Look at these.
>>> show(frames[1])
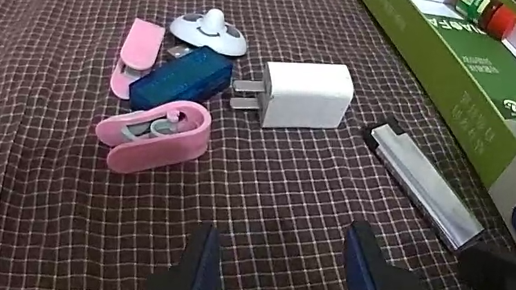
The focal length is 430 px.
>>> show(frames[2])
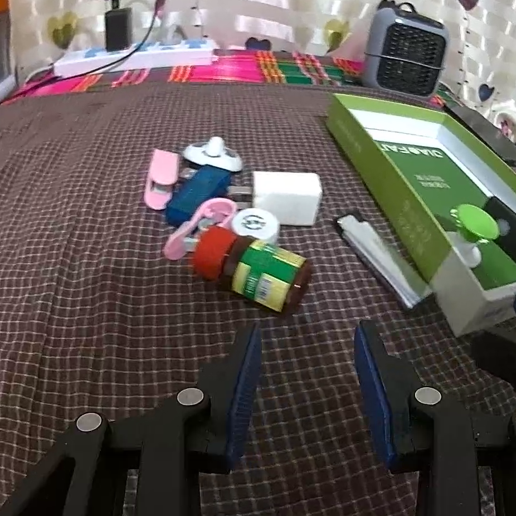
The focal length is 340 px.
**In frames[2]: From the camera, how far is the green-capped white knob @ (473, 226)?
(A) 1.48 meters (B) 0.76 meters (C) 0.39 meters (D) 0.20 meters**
(D) 0.20 meters

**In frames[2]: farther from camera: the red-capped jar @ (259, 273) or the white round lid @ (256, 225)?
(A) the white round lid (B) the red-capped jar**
(A) the white round lid

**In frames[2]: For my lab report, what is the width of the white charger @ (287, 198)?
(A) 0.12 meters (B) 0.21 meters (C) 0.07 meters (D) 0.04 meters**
(D) 0.04 meters

